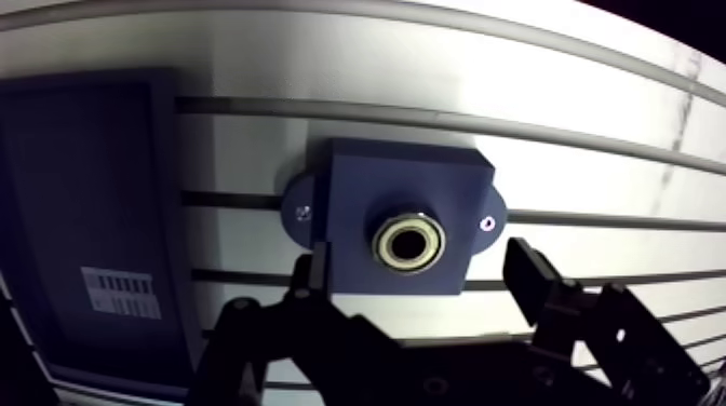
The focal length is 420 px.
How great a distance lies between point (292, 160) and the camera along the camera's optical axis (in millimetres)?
200

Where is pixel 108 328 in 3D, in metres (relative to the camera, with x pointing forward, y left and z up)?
(0.239, 0.162, -0.083)

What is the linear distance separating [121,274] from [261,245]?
9.0cm

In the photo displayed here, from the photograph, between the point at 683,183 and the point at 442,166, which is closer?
the point at 442,166

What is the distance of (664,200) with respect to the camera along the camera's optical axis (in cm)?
22.6

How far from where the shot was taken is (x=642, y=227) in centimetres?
23.8

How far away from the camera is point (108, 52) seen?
166mm

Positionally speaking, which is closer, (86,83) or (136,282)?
(86,83)

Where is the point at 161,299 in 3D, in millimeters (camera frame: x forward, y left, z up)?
(228, 112, -56)

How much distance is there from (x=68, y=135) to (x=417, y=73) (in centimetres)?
17.8

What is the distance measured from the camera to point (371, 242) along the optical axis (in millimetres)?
189

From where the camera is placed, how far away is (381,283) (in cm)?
20.6

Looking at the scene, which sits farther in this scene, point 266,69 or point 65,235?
point 65,235

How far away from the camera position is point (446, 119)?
0.655ft

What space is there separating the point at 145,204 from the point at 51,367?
16.2 cm

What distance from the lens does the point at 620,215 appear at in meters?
0.229

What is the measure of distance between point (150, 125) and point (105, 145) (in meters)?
0.030

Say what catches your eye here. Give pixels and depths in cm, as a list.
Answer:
- housing [357,184]: 18.0 cm
